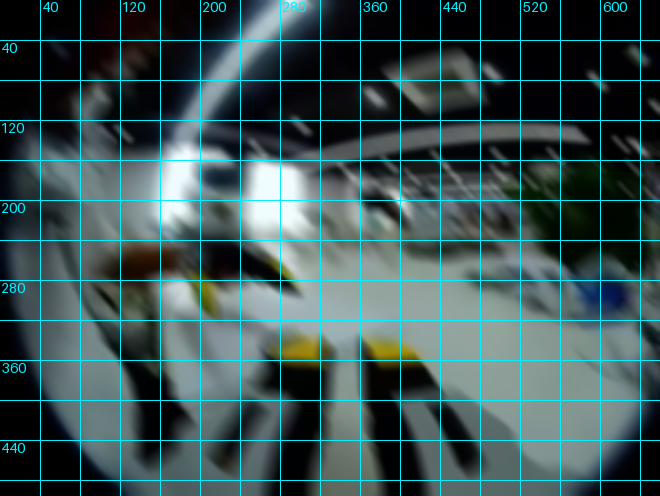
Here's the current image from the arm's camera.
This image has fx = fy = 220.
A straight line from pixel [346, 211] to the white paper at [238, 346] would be 21.2 feet long.
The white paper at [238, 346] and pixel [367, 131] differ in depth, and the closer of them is the white paper at [238, 346].
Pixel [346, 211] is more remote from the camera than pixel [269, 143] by 7.2 feet.
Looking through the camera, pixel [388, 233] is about 2.2 feet away.
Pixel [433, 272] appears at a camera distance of 2.0 feet.
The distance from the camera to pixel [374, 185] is 19.7 feet.
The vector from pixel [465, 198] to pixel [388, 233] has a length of 18.1 feet.
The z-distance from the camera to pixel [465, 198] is 16.7 feet.
